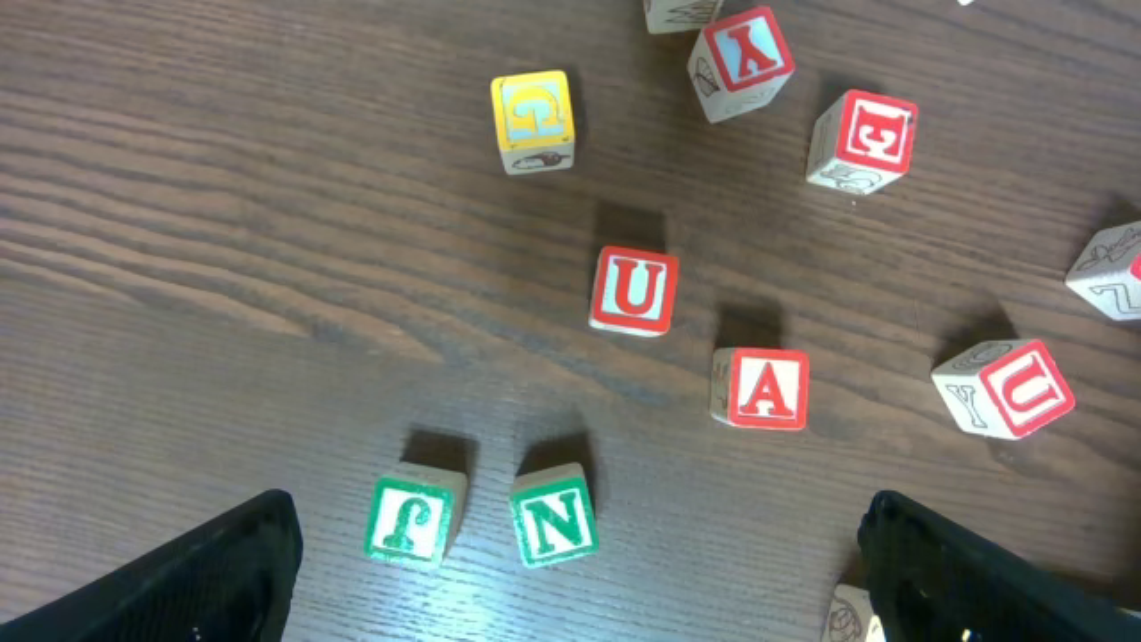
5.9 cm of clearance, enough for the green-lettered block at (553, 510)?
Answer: Yes
